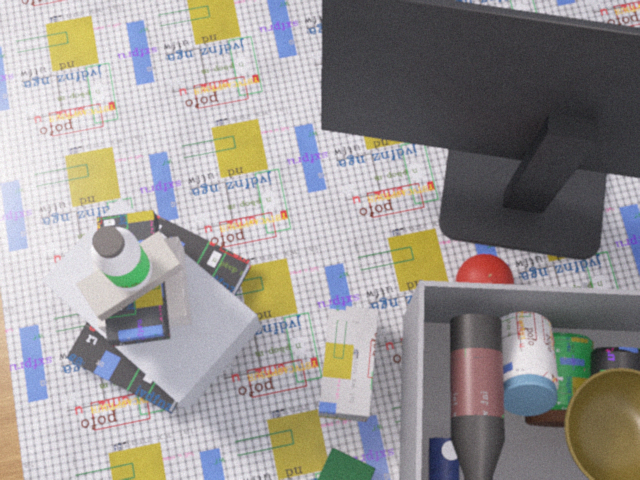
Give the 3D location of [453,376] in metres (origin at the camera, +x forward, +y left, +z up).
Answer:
(1.099, -0.151, -0.154)

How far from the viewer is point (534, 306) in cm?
116.0

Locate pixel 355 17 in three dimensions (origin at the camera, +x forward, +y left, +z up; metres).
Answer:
(0.937, -0.034, 0.214)

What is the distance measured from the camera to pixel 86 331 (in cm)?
125.6

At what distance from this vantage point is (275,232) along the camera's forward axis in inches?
52.13

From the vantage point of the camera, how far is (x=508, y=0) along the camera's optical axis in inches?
55.81

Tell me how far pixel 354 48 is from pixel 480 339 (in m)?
0.354

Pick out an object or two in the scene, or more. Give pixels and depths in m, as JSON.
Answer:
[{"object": "box", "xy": [348, 363], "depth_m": 1.195}]

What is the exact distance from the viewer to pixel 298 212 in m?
1.332

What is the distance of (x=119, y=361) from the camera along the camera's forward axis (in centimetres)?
124.6

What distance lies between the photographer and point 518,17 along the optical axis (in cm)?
88.8

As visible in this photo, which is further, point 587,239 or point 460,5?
point 587,239

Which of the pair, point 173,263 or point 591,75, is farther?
point 173,263

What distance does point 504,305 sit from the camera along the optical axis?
116.2cm

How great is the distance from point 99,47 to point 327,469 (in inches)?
26.60

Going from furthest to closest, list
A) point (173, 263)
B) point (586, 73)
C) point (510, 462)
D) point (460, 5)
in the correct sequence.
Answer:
point (510, 462) → point (173, 263) → point (586, 73) → point (460, 5)

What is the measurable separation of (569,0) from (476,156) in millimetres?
287

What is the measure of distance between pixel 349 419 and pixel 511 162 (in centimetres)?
41.7
